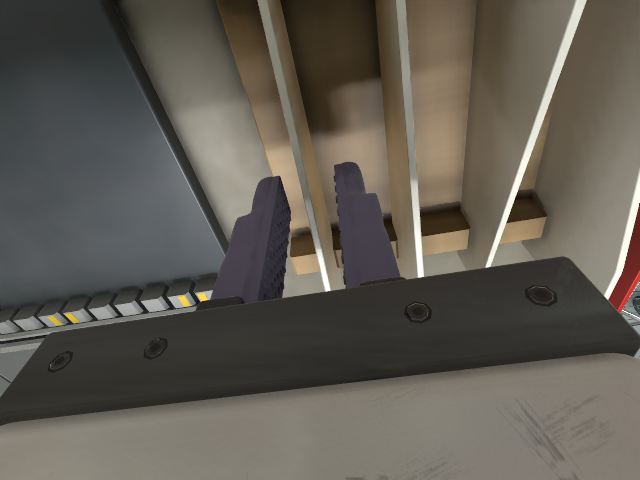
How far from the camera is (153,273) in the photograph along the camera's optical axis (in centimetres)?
23.2

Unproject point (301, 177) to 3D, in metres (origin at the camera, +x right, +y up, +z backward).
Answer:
(-0.007, 0.024, -0.129)

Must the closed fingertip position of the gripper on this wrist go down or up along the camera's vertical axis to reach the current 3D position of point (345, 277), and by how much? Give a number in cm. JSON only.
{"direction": "down", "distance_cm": 3.3}

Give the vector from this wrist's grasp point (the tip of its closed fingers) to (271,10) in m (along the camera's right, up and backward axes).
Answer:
(-0.012, 0.052, 0.041)

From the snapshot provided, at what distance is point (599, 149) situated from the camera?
0.143 metres

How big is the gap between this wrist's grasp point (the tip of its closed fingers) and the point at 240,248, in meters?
0.055

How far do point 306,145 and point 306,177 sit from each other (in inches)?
1.03

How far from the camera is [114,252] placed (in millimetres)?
220

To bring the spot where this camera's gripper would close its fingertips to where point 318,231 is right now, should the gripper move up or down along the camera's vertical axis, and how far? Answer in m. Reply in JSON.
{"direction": "down", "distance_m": 0.019}

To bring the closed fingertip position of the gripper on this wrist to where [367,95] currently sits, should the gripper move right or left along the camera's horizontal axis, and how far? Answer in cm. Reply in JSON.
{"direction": "right", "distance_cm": 2.7}

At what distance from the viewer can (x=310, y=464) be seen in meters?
0.043

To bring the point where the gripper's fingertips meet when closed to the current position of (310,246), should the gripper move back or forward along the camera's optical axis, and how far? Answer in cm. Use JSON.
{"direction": "forward", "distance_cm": 5.7}

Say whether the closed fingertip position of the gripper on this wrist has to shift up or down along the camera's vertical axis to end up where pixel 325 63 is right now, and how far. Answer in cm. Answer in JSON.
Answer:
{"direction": "up", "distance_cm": 5.9}

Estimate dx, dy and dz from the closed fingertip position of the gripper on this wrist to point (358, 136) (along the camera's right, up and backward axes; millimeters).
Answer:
(24, 32, -26)

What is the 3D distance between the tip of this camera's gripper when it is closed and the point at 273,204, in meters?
0.029

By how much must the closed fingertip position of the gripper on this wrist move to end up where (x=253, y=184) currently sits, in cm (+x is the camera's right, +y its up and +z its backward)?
(-3.7, 1.1, -5.2)

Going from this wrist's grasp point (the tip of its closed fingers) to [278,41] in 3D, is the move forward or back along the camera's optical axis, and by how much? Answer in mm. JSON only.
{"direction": "back", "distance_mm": 37}

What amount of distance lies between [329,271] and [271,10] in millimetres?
105

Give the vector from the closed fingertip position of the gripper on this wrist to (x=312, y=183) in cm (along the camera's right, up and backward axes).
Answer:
(0.0, 0.2, 0.3)
